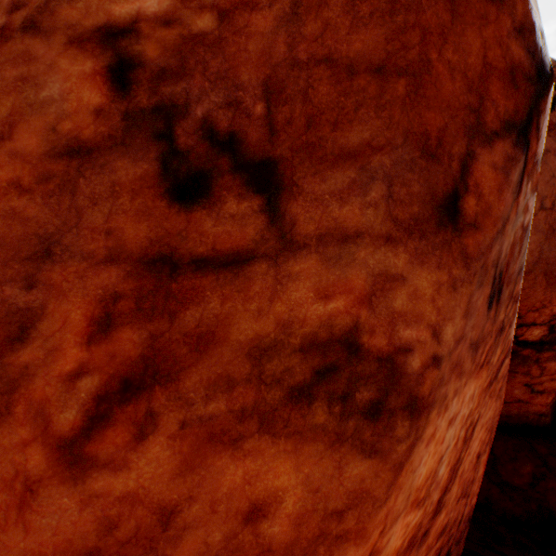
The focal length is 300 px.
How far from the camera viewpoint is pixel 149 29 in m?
1.40

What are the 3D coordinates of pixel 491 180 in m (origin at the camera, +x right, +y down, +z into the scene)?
(1.31, -0.60, 1.80)

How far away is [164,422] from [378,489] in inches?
48.8

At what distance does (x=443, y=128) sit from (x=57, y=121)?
190 cm

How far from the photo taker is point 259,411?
1.41m

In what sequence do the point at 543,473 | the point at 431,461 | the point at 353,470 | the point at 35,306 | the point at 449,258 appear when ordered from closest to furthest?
the point at 35,306
the point at 353,470
the point at 449,258
the point at 431,461
the point at 543,473

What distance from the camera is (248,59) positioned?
55.2 inches

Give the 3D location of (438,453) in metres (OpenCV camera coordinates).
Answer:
(1.27, 1.38, 2.33)

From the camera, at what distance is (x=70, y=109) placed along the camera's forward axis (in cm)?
136

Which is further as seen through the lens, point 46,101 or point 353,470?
point 353,470

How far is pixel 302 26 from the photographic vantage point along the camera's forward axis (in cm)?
141

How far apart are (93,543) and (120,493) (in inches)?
9.9

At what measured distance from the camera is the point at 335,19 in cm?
142

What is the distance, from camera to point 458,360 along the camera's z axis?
2.07m

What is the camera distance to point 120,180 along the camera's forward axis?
137 cm

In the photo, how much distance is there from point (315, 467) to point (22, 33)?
251cm

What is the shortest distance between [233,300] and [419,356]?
1115mm

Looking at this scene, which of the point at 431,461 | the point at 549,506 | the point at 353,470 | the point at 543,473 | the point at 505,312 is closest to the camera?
the point at 353,470

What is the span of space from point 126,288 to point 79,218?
0.38m

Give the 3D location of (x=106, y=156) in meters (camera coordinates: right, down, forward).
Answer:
(-0.78, -0.55, 1.37)

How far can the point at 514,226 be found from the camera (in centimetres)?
222

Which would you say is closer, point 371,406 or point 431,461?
point 371,406

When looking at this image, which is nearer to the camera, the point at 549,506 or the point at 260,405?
the point at 260,405
